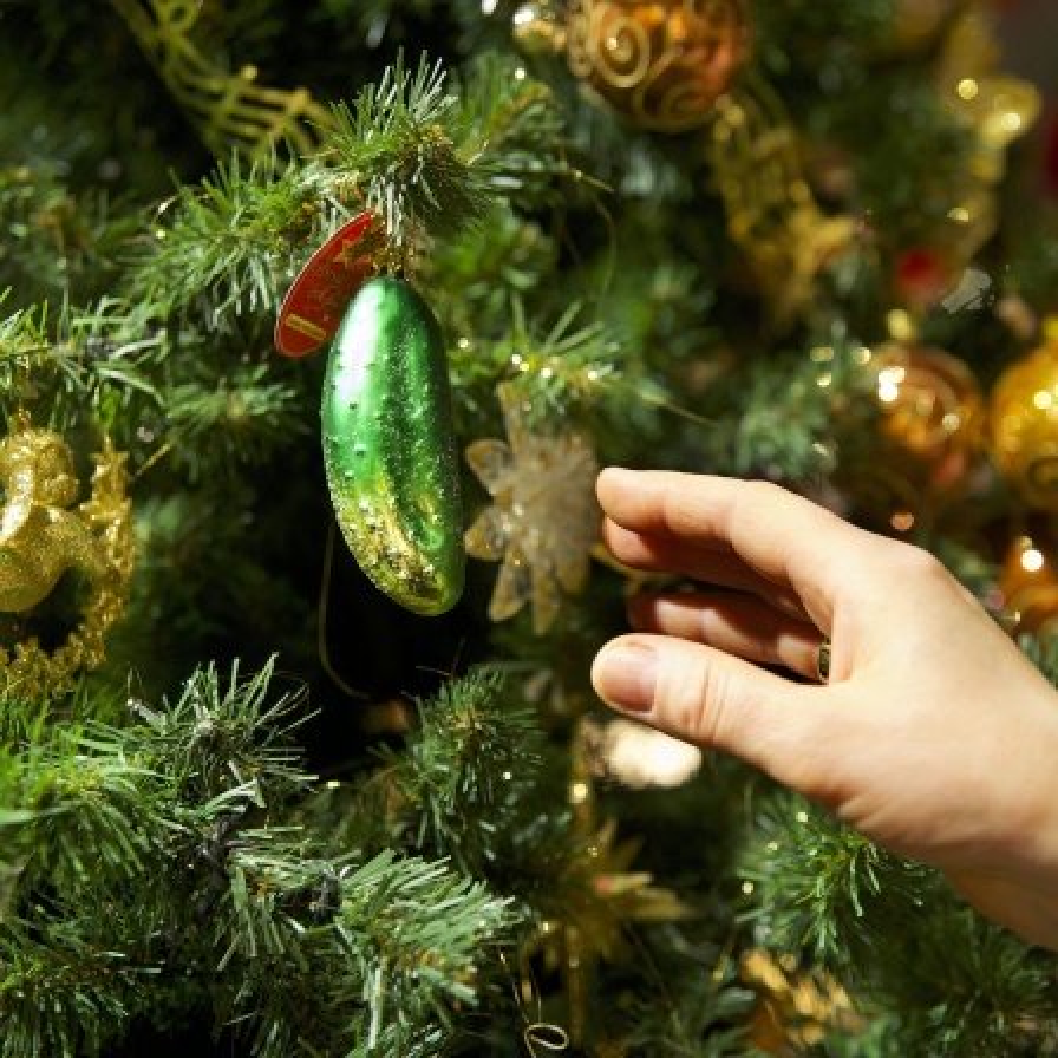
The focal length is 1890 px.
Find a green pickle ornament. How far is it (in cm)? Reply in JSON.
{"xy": [395, 447], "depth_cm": 51.8}
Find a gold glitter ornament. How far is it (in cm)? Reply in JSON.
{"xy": [534, 516], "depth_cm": 62.0}
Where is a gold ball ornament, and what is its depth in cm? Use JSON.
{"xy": [929, 416], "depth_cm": 73.1}
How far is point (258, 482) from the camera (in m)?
0.697
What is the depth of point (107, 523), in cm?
56.6
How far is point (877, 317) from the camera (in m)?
0.815
